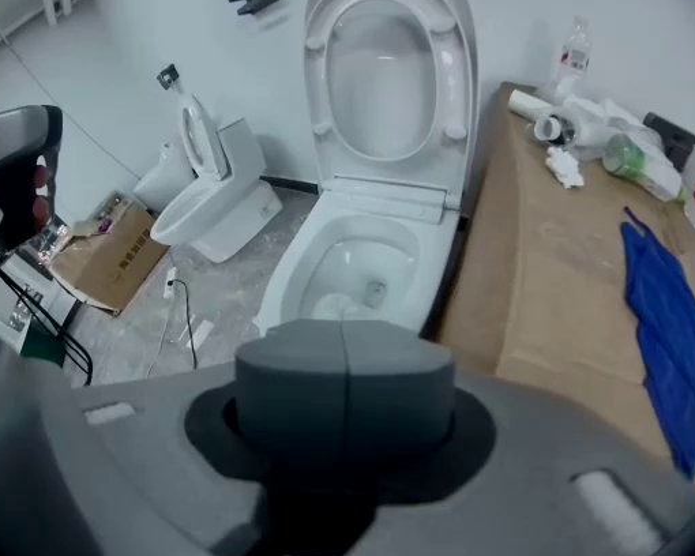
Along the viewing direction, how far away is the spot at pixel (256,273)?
1.045 meters
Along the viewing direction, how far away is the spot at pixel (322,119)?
0.401 meters
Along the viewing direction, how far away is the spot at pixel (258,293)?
0.979 meters
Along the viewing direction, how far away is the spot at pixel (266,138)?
0.997 meters
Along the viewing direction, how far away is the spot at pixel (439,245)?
0.417 meters
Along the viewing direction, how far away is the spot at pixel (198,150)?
0.846 meters
